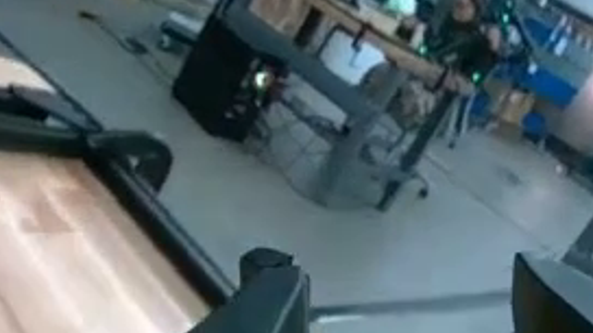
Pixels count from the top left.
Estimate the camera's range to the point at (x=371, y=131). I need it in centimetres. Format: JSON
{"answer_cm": 336}
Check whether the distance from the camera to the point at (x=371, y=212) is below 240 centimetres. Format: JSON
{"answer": false}
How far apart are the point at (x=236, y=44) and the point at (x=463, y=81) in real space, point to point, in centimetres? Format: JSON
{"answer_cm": 114}
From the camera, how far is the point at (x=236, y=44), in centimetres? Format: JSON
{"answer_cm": 345}
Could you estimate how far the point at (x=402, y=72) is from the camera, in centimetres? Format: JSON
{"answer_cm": 331}
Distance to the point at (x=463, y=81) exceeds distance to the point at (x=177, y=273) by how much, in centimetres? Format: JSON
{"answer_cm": 302}
